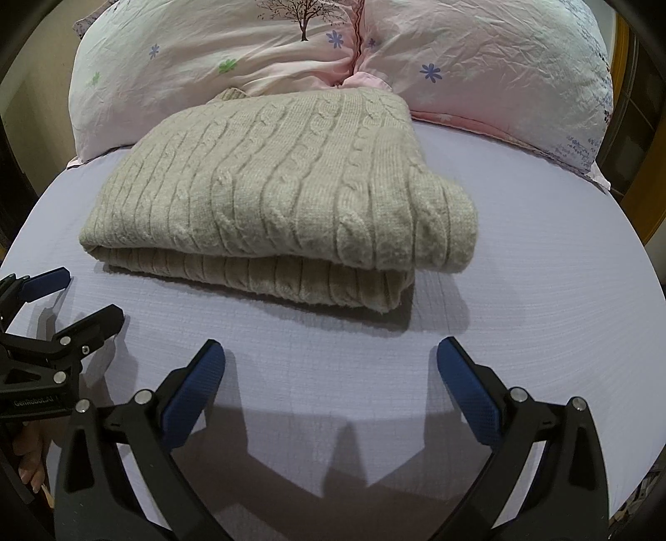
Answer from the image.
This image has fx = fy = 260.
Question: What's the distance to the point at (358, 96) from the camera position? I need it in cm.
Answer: 14.6 centimeters

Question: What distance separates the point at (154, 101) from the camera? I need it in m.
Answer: 0.216 meters

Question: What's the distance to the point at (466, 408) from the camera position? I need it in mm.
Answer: 74 millimeters

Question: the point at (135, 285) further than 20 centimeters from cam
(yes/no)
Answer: no

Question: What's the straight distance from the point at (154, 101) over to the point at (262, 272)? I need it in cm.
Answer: 31.7 centimeters

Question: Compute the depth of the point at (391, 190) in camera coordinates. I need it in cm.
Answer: 8.3 centimeters

